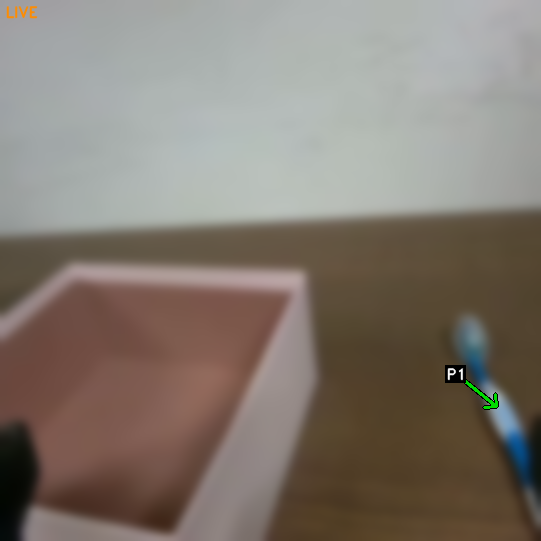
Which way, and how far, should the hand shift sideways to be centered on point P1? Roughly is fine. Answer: 14 cm right.
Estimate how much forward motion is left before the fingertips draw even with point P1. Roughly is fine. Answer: 17 cm.
